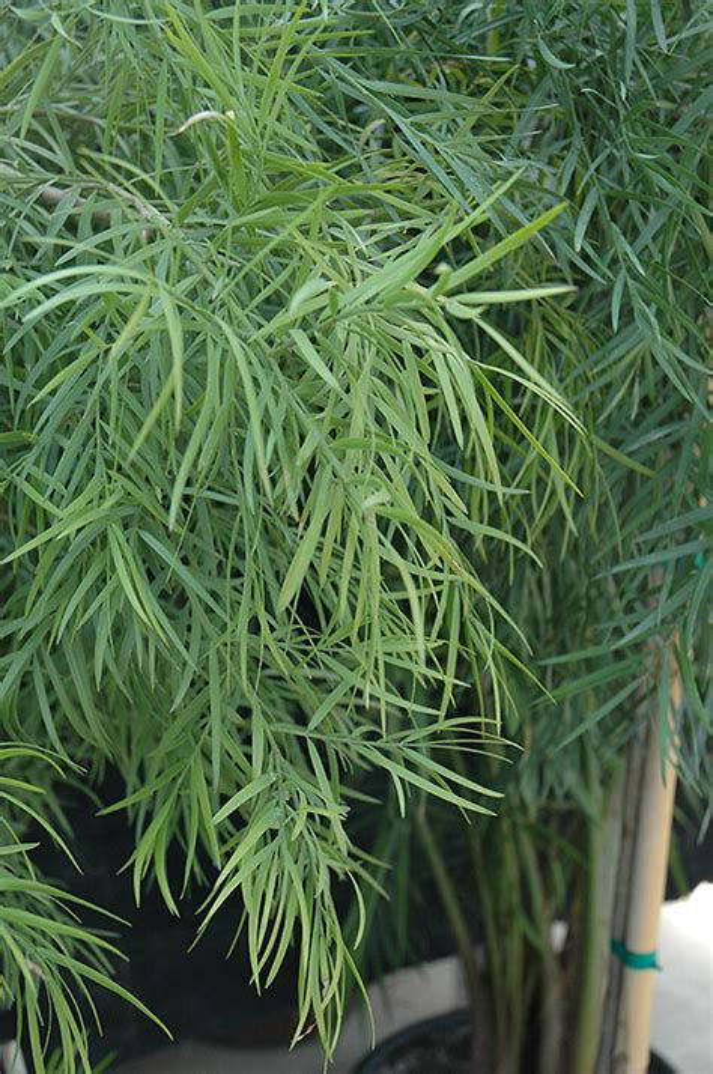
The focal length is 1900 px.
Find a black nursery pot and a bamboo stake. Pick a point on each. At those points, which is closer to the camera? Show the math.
Black nursery pot: pixel (438, 1047), depth: about 161.2 cm
Bamboo stake: pixel (647, 895), depth: about 139.4 cm
Comparison: 139.4 < 161.2
Answer: bamboo stake
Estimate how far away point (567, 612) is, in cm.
125.9
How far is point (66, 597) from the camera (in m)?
0.977
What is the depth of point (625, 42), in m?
1.062
